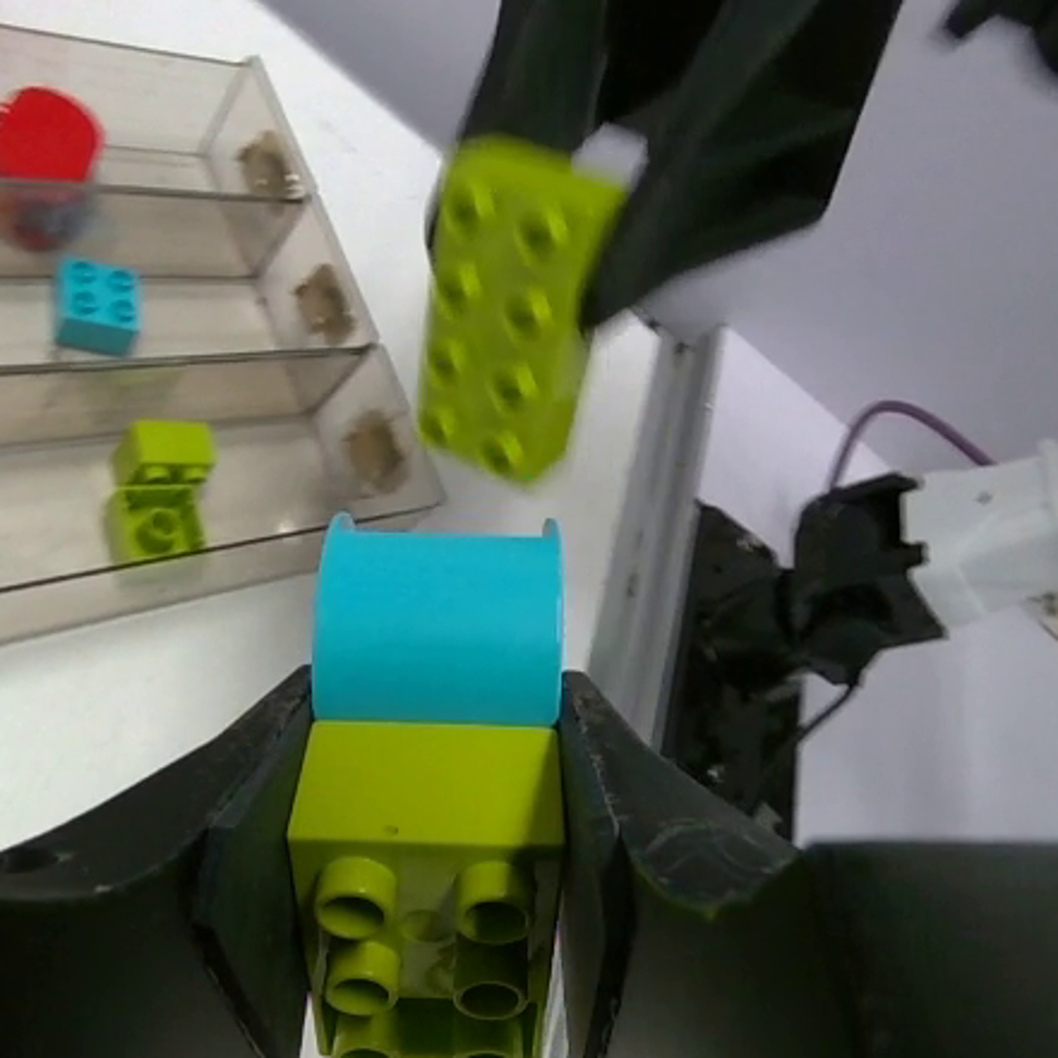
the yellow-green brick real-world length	6 cm.
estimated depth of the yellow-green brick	18 cm.
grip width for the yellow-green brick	3 cm.
